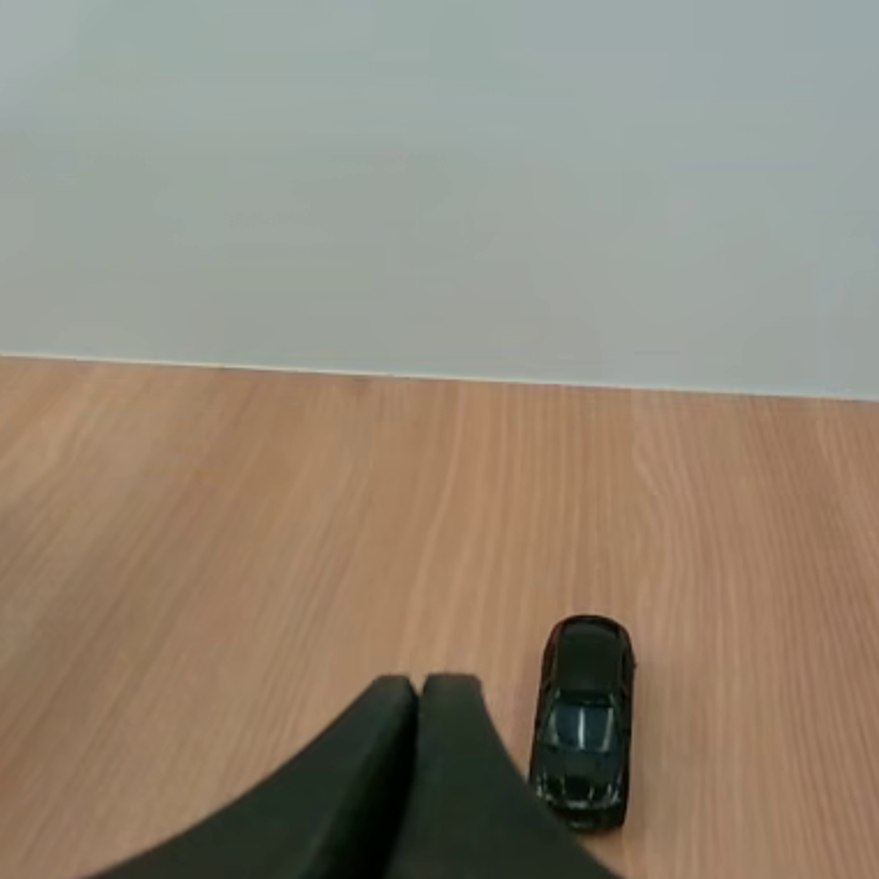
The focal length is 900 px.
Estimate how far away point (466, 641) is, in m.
0.295
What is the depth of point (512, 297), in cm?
40.4
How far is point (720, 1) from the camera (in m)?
0.328
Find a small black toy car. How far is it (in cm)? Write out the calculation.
Position in the image: (584, 702)
Endpoints: (535, 720), (630, 725)
Apparent size = √((630 − 535)² + (725 − 720)²) = 95 px
True size ≈ 2.6 cm
Distance = focal length × true size ÷ apparent size = 900 × 2.6 ÷ 95 = 24.6 cm
